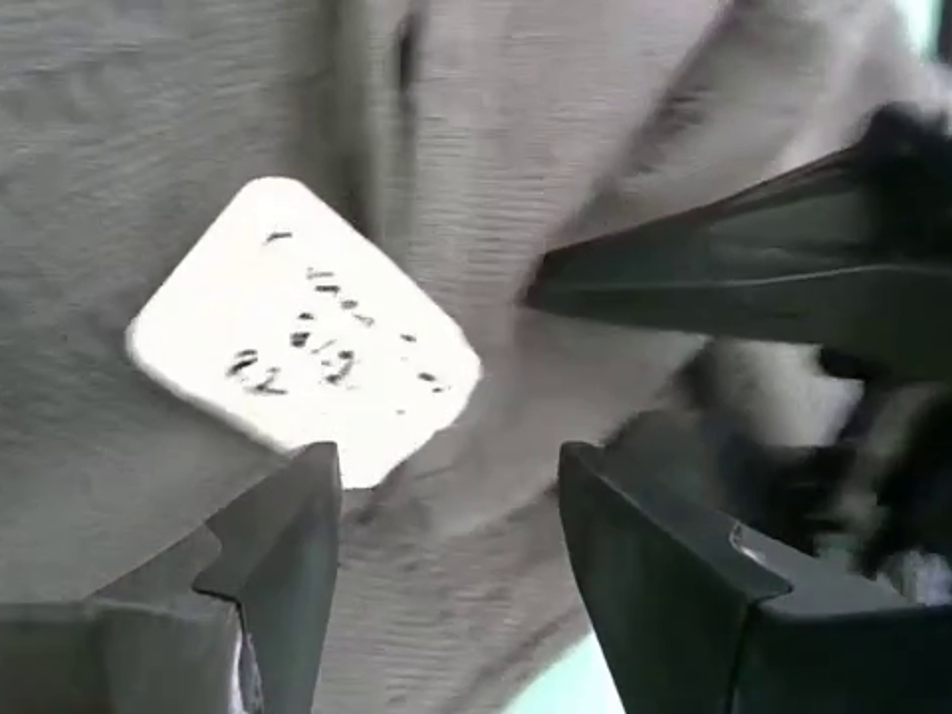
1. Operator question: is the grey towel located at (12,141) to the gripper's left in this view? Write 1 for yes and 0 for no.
1
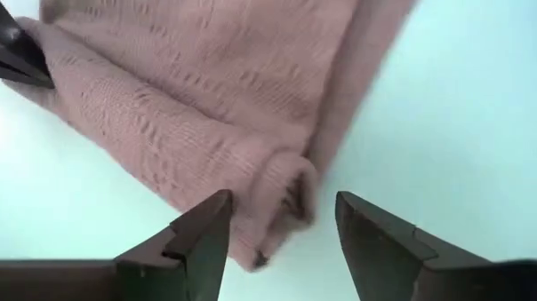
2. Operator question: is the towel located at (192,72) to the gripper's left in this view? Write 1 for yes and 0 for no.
1
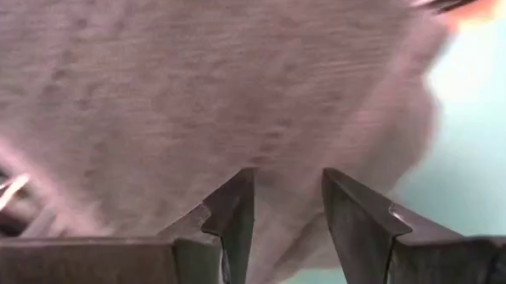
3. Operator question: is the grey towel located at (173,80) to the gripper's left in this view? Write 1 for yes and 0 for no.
1
